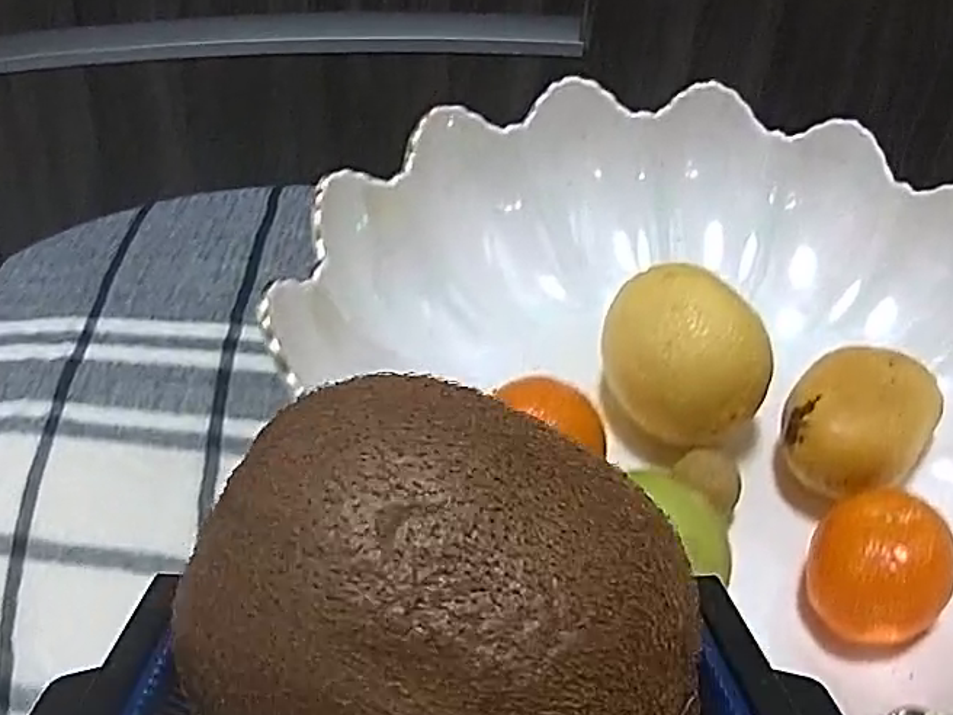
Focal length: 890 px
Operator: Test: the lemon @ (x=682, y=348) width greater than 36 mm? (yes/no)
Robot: yes
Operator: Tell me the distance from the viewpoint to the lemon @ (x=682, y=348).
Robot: 264 mm from the camera.
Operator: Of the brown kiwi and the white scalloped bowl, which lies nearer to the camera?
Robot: That's the brown kiwi.
